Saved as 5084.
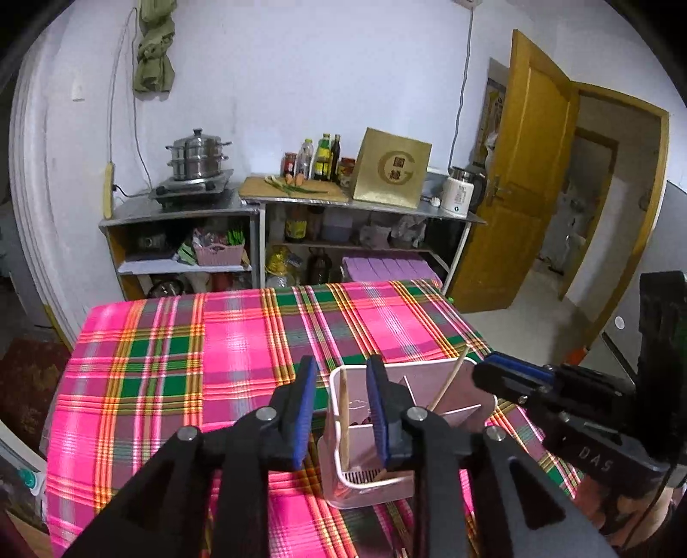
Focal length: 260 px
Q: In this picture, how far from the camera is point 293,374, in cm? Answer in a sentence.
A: Point 293,374 sits about 36.2 cm away.
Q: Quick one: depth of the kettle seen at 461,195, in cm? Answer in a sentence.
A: That's 110.6 cm.
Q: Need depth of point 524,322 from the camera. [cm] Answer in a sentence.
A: The depth is 179.1 cm.
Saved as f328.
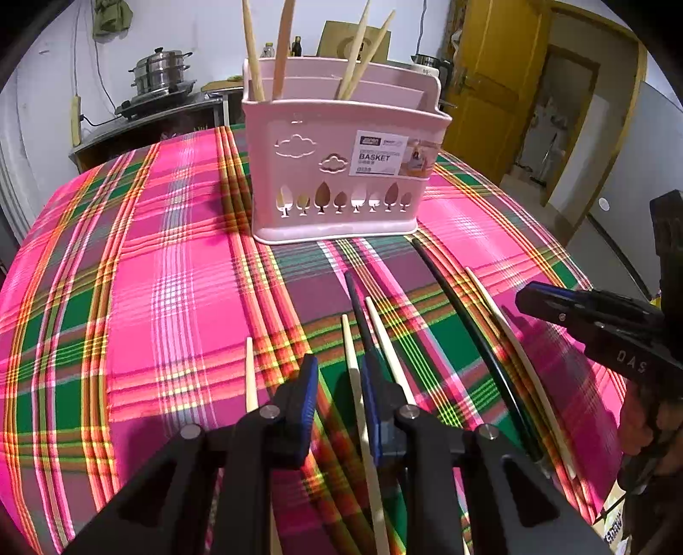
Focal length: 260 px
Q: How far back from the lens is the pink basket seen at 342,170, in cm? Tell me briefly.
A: Roughly 16.8 cm.
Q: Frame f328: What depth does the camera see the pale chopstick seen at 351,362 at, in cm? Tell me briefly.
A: Around 14.3 cm.
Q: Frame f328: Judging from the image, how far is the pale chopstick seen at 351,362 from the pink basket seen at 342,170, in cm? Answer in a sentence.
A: It comes to 12.6 cm.
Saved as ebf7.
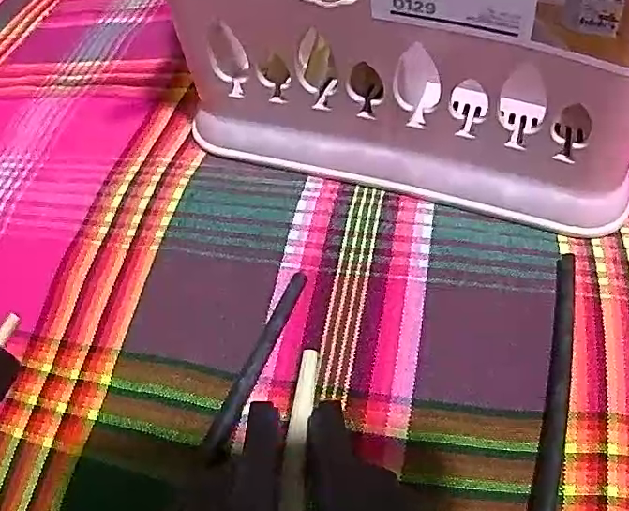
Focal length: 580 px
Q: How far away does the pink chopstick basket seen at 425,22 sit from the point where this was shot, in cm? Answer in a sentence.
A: I'd say 12.7 cm.
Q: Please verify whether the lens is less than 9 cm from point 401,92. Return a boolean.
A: false
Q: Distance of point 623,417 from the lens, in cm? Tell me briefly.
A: Depth: 11.9 cm.
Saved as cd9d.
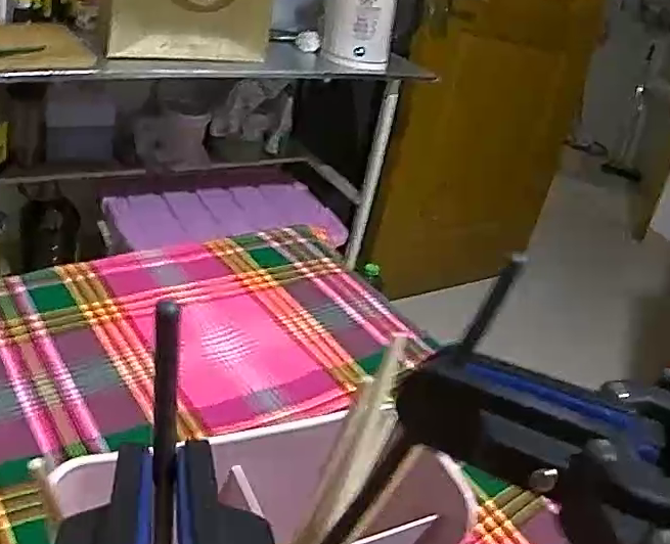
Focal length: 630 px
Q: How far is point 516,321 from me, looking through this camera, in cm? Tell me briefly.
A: Estimated at 199.3 cm.
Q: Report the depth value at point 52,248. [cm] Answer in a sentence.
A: It's about 143.1 cm away.
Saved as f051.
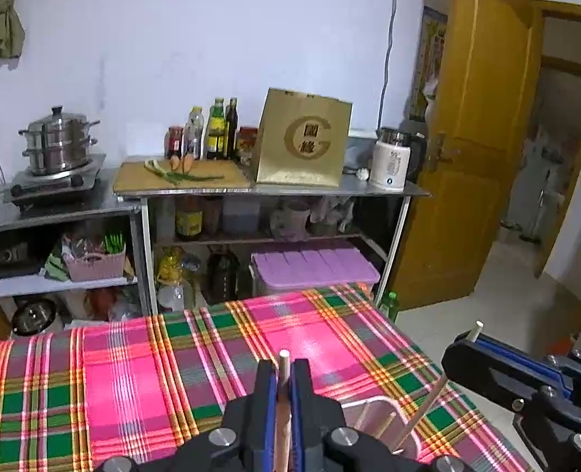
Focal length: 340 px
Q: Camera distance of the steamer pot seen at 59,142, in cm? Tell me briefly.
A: 90.4 cm.
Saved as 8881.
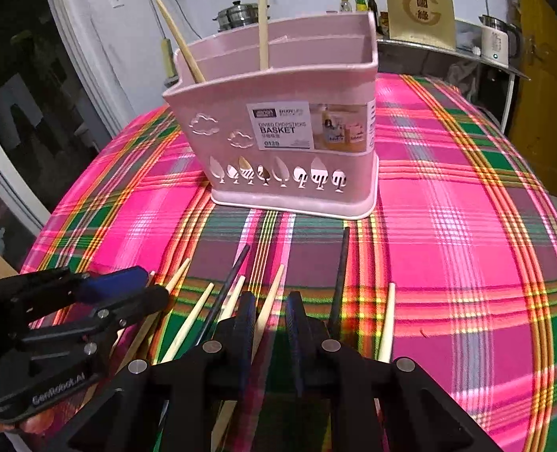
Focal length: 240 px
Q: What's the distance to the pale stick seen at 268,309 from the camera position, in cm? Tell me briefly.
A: Looks like 14.2 cm.
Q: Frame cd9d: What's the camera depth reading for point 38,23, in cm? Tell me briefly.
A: About 111.9 cm.
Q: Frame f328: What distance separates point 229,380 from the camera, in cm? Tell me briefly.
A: Roughly 12.9 cm from the viewpoint.
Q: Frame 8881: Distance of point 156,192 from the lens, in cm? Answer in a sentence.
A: I'd estimate 25.7 cm.
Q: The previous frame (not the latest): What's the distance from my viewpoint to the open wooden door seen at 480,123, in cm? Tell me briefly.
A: Around 141.4 cm.
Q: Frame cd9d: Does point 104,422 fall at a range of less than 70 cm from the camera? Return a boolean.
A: true
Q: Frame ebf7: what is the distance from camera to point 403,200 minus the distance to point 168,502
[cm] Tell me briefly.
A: 4.7 cm behind.
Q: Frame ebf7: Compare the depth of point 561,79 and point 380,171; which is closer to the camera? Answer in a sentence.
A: The closer one is point 561,79.
